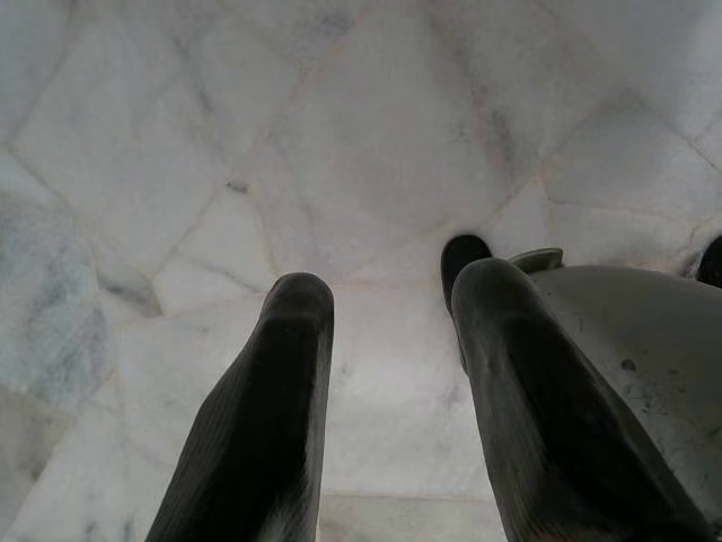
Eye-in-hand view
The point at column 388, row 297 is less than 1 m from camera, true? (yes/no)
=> yes
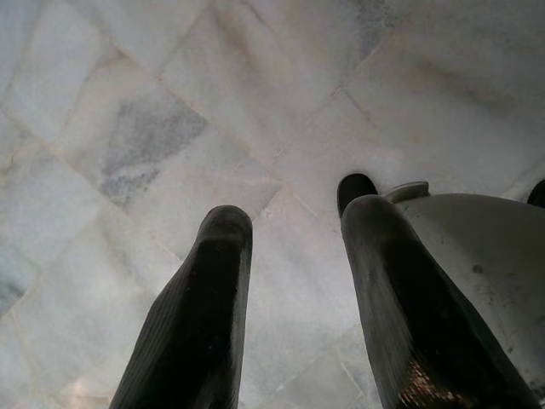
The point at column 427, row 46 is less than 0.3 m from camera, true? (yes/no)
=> no
